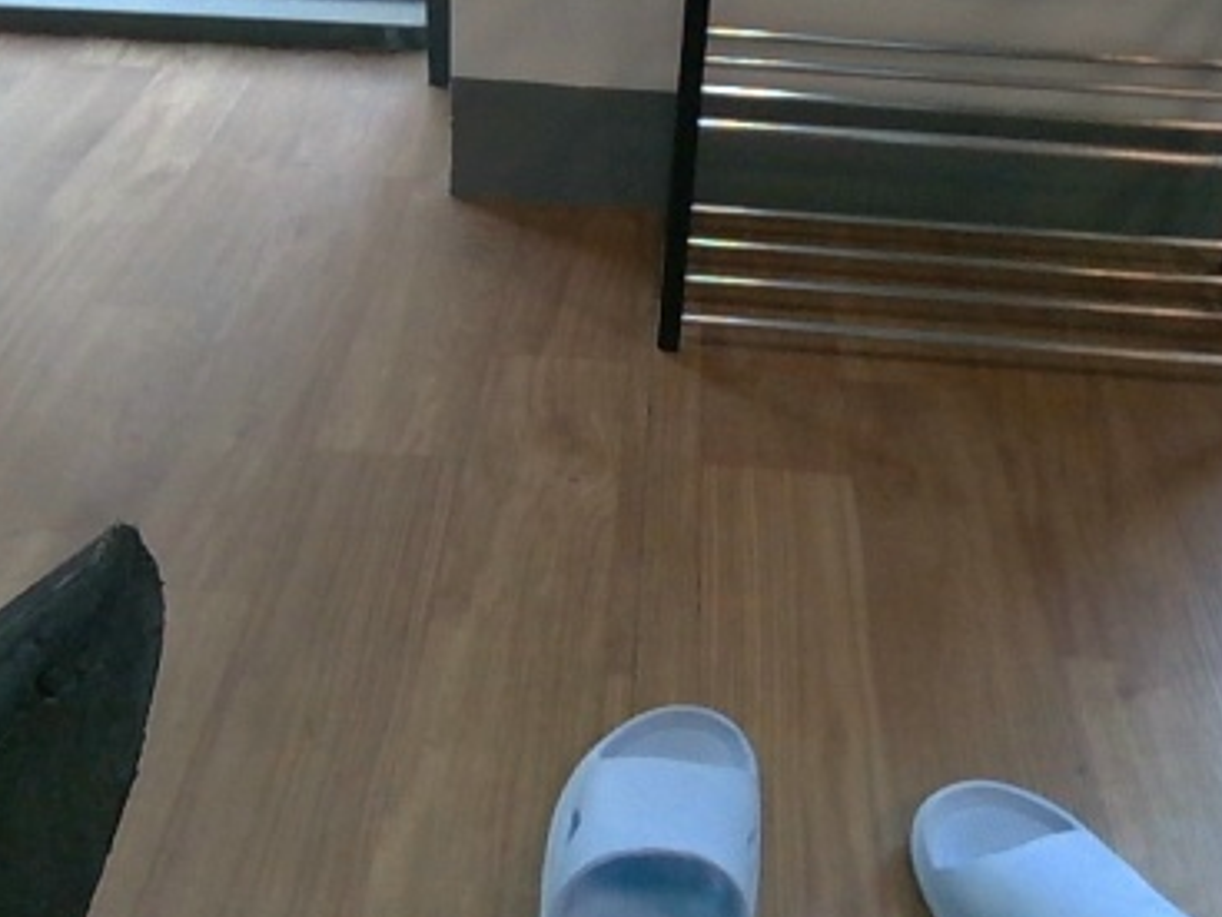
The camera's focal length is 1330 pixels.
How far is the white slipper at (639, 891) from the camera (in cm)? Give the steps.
Physical size ≈ 9.4 cm
Opposite edges: (542, 885), (754, 899)
Size in the image = sqrt((754 - 542)^2 + (899 - 885)^2) = 212 px
Depth = focal length * physical size / size in the image = 1330 * 9.4 / 212 = 59.0 cm
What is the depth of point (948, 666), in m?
0.74
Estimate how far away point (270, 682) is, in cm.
73.1
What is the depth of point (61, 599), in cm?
8.7
